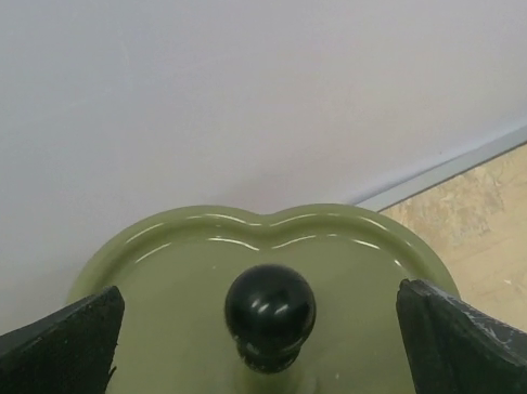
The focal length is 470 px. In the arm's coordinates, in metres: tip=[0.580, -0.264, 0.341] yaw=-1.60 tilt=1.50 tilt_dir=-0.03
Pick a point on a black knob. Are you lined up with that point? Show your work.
Black knob: at (270, 307)
Spot straight below the gripper: (267, 291)
Gap right in the picture ≈ 0.001 m
Gap up in the picture ≈ -0.008 m
Picture right, in the arm's axes = (cos(yaw), sin(yaw)) = (cos(-1.60), sin(-1.60)) = (-0.029, -1.000)
Picture up, in the arm's axes = (-sin(yaw), cos(yaw)) = (1.000, -0.029)
Move = gap right × picture right + gap up × picture up = 0.001 × (-0.029, -1.000) + (-0.008) × (1.000, -0.029) = (-0.008, -0.001) m
New position = tip + move = (0.580, -0.264) + (-0.008, -0.001) = (0.572, -0.265) m
Length of the move = √((-0.008)² + (-0.001)²) = 0.008 m
Lined up (within 0.02 m)? 0.008 < 0.02, so yes
